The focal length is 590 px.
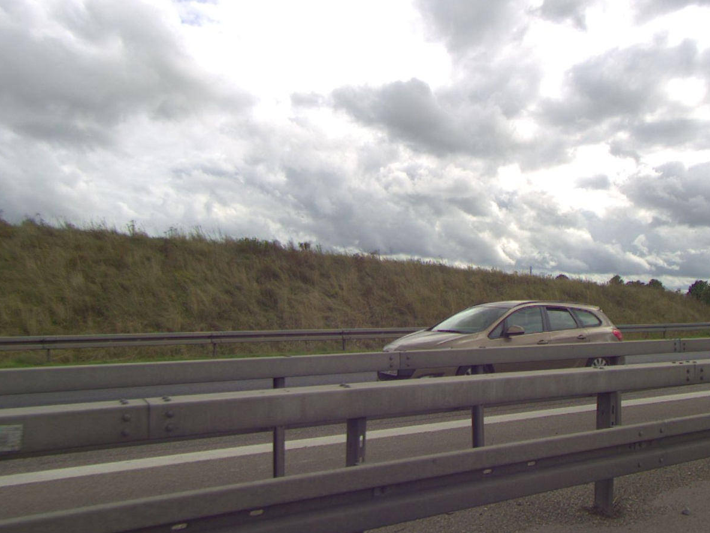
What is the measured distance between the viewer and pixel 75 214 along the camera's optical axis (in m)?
30.2

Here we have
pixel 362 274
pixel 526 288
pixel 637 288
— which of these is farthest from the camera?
pixel 637 288

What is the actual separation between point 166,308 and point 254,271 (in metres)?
5.73

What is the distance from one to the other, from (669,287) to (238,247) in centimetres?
4264

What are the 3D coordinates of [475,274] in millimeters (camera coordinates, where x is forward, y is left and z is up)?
(40288, -8336, -562)

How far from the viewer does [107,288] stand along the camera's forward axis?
83.1ft

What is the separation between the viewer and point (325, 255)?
1346 inches

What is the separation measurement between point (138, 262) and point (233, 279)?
435 centimetres

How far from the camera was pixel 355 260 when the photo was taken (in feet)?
115

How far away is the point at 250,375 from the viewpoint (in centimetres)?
448

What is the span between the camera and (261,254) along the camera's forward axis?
31351 mm

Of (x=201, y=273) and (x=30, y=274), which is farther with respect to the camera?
(x=201, y=273)

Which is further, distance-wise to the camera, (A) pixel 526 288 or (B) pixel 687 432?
(A) pixel 526 288

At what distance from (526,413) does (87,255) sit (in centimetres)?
2420

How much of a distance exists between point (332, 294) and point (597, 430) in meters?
25.0

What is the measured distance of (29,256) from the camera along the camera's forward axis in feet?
83.7

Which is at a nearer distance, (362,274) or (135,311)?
(135,311)

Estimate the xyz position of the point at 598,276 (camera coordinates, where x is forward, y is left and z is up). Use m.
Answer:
(48.19, -20.30, -0.83)

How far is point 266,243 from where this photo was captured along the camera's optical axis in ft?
108

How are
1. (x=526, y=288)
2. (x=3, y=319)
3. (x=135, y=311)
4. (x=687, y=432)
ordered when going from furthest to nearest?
(x=526, y=288) → (x=135, y=311) → (x=3, y=319) → (x=687, y=432)

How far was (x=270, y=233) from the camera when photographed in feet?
109

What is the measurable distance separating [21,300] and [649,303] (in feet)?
147

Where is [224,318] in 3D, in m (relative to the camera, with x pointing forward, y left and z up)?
(26.30, 5.70, -2.19)
